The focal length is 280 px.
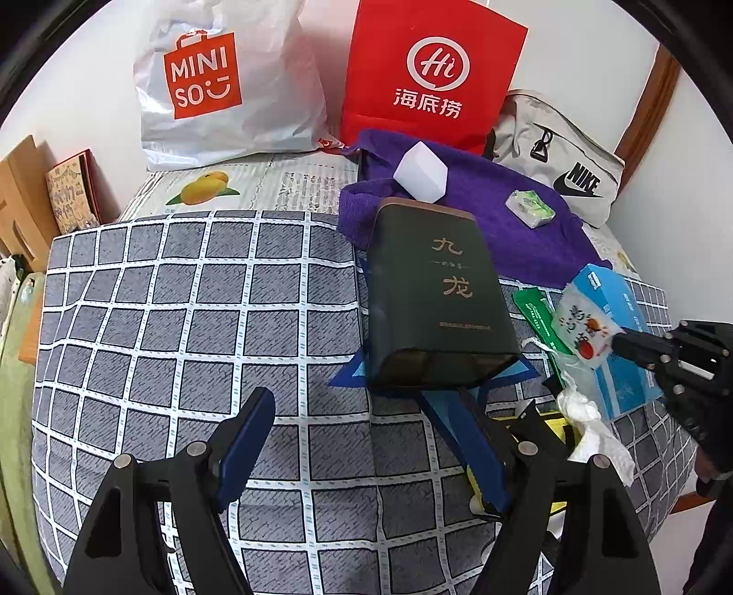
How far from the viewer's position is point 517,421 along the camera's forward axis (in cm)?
14.7

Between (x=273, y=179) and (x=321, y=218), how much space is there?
0.11m

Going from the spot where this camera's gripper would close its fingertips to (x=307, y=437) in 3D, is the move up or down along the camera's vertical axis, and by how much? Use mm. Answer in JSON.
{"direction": "down", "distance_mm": 34}

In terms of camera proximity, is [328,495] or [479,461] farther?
[328,495]

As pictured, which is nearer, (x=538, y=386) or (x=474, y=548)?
(x=474, y=548)

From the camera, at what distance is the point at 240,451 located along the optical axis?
75 mm

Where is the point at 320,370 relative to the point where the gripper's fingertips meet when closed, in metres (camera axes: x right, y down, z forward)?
(-0.026, -0.002, 0.045)

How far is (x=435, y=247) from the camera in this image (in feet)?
0.54

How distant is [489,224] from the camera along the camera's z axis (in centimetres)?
28.9

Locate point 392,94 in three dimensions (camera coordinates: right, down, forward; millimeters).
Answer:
(40, -299, 286)

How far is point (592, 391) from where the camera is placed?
0.642ft

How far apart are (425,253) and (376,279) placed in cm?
3.3

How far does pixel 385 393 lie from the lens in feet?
0.58

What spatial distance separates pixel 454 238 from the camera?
0.571ft

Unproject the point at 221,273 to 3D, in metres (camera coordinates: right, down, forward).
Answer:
(-0.108, -0.034, 0.195)

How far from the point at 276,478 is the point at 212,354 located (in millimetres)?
89

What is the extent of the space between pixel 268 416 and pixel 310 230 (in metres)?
0.16

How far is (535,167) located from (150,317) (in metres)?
0.54

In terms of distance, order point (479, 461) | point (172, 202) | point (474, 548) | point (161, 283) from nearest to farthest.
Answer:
point (479, 461) < point (474, 548) < point (161, 283) < point (172, 202)

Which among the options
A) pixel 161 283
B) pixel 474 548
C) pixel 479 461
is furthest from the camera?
pixel 161 283

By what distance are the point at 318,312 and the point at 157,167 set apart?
0.33 m

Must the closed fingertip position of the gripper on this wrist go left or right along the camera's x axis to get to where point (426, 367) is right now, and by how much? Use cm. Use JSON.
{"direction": "right", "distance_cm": 3.5}

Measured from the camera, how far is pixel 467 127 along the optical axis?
1.061 feet

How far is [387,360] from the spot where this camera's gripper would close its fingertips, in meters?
0.02

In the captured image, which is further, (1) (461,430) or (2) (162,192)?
(2) (162,192)

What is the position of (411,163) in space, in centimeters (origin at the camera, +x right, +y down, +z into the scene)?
(5.0, -15.6, 24.9)

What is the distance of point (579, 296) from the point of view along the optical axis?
0.22 m
